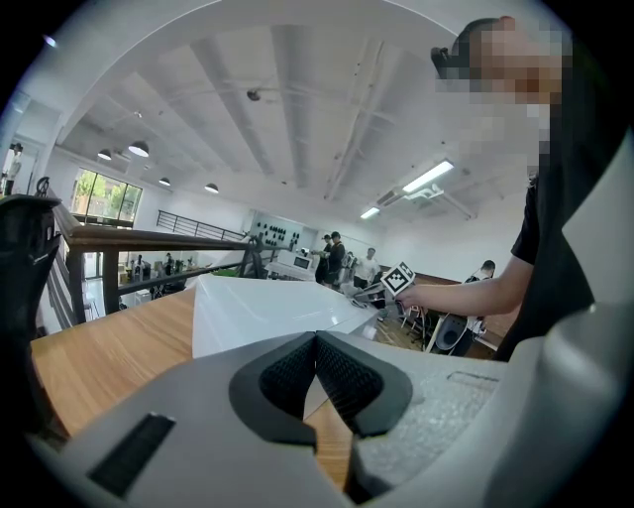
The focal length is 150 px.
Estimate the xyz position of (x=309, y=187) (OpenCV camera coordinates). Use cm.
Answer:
(-24.6, -270.3, 561.3)

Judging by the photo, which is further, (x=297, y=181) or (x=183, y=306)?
(x=297, y=181)

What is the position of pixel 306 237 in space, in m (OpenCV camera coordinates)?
(-0.373, -0.725, 6.023)

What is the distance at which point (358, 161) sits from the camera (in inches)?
125.69

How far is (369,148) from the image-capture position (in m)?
2.634

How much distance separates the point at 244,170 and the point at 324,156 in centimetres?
387.6

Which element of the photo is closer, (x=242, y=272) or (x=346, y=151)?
(x=242, y=272)

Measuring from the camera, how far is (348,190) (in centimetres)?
481.8

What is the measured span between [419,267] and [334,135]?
12.596 feet

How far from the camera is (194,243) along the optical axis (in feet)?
2.578

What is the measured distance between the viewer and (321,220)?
5760 millimetres

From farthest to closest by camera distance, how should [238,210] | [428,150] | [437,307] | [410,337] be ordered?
1. [238,210]
2. [410,337]
3. [428,150]
4. [437,307]

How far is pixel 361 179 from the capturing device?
12.732 ft

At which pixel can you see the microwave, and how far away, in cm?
(263, 309), 25.5 cm

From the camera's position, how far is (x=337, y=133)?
2.564 meters

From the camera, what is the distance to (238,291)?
11.58 inches

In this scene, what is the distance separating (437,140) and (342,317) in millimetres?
3074

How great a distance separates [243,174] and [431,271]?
7346 millimetres
